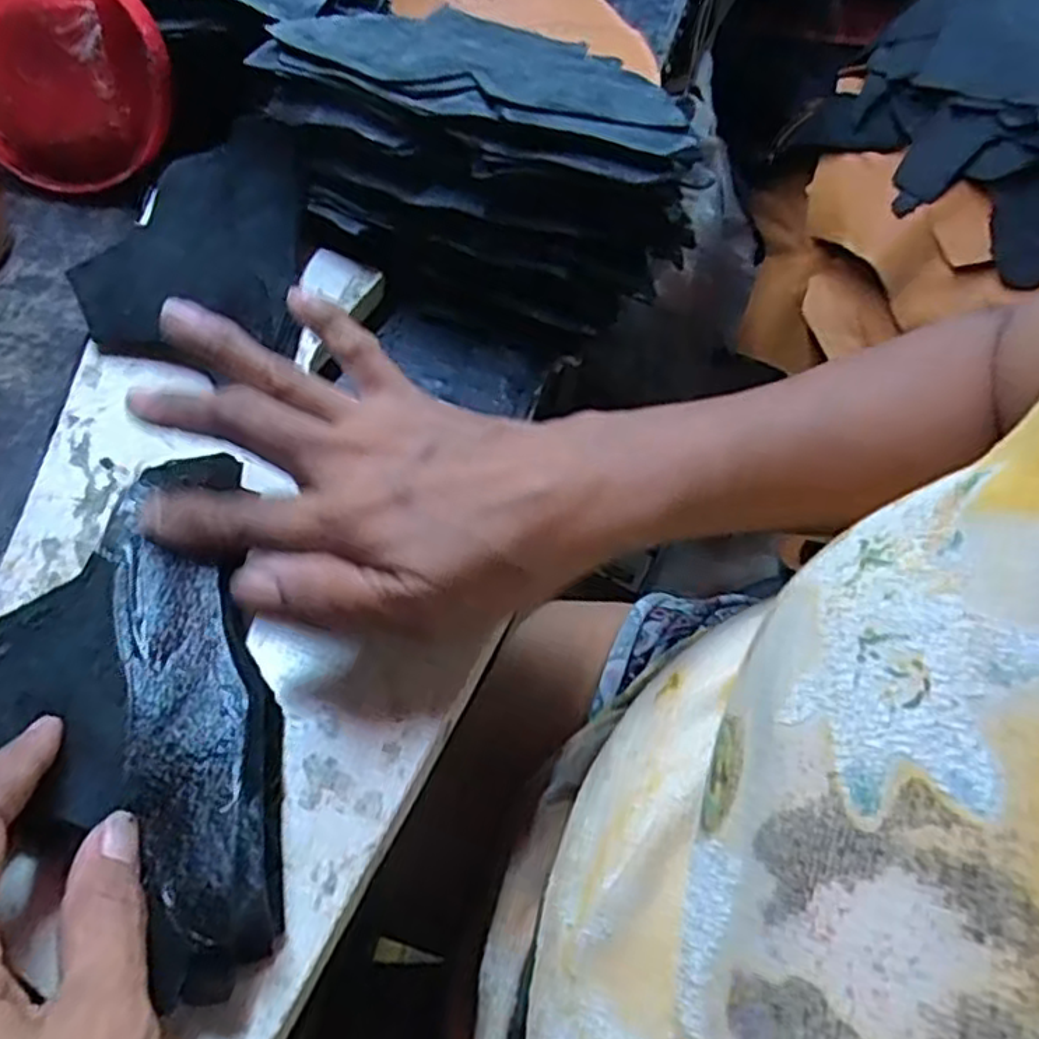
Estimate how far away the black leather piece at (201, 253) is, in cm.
39.5
